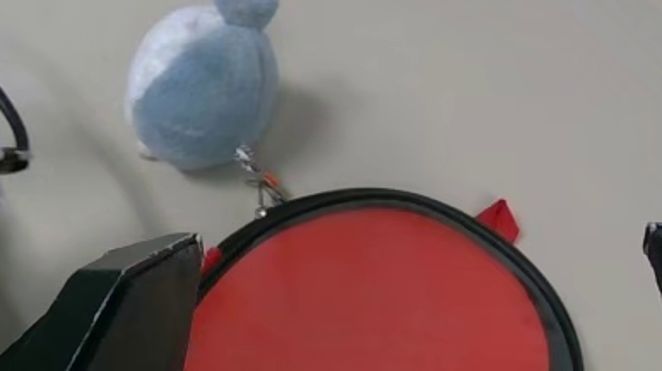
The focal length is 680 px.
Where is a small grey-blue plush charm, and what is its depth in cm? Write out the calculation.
Position in the image: (204, 72)
Edge pixels: (201, 5), (201, 168)
Apparent span = 168 - 5 = 163 px
Actual span ~ 7.5 cm
Distance from the camera = focal length * actual span / apparent span = 680 * 7.5 / 163 = 31.3 cm
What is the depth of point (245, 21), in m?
0.300
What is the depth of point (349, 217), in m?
0.319
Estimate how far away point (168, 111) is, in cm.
29.9
